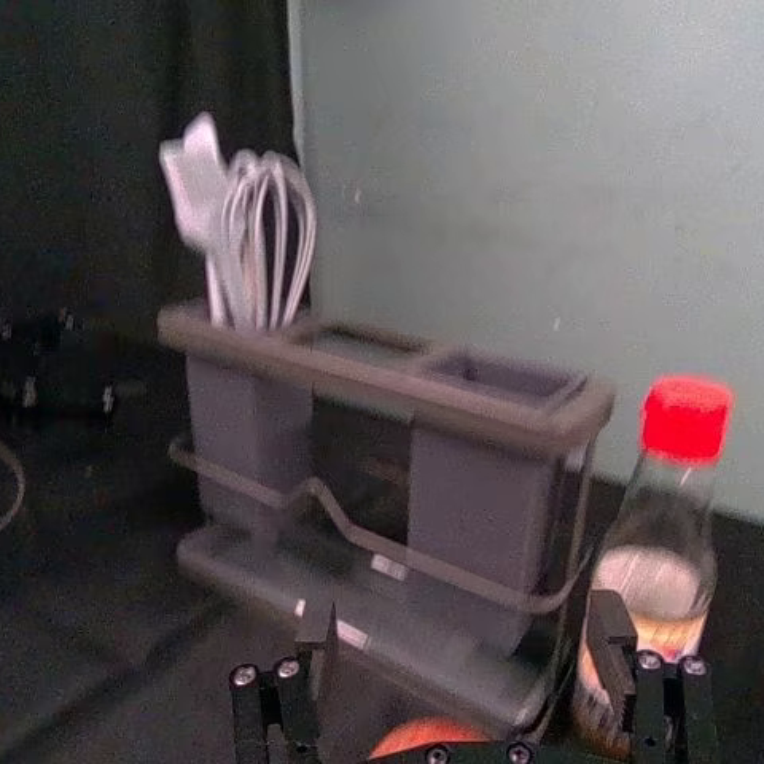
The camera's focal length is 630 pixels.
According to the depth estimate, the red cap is 8.7 in from the camera.
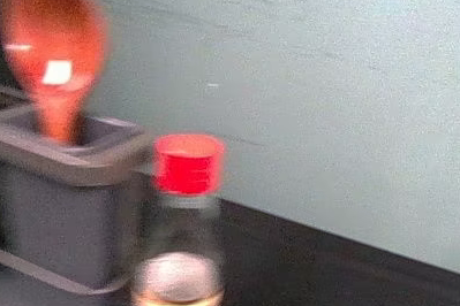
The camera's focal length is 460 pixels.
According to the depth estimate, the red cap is 8.6 in from the camera.
